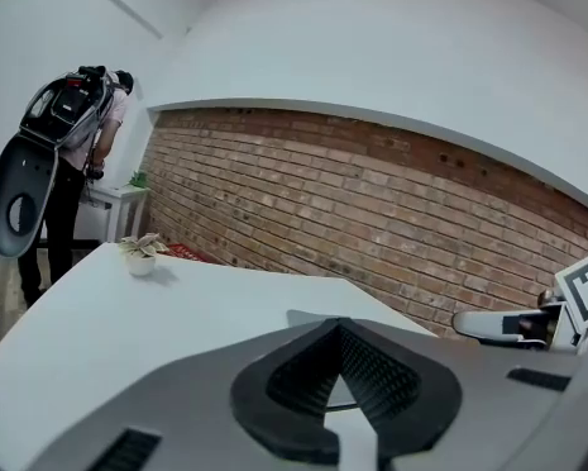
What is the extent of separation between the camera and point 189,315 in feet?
0.99

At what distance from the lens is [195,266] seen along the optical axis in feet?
1.58

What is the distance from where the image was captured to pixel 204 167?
1.15 metres

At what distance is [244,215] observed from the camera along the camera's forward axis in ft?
3.24

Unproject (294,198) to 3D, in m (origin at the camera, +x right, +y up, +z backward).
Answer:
(-0.002, 0.171, -0.871)

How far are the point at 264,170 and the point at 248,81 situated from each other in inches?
20.17

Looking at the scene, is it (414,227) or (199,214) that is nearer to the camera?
(414,227)

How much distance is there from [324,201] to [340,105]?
412 millimetres

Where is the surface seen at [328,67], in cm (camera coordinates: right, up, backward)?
(12.1, 75.5, -67.0)

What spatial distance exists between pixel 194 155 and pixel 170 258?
1.01m

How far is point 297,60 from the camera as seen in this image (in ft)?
2.42

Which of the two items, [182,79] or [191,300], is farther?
[182,79]

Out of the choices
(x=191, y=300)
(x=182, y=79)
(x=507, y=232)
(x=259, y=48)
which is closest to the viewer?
(x=191, y=300)

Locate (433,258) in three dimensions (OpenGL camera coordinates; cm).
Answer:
(53.1, -10.1, -61.6)

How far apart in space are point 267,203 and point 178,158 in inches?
35.13

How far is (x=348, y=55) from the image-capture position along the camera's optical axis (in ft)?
2.06

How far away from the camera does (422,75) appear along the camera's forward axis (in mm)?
496

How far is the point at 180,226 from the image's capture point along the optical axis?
1.22 metres

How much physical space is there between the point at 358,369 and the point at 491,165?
94.1 centimetres

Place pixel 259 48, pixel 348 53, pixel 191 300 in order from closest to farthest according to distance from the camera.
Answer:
pixel 191 300, pixel 348 53, pixel 259 48

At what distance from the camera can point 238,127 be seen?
104.3cm

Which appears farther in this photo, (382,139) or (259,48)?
(259,48)

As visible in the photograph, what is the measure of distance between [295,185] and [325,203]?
17.3 cm
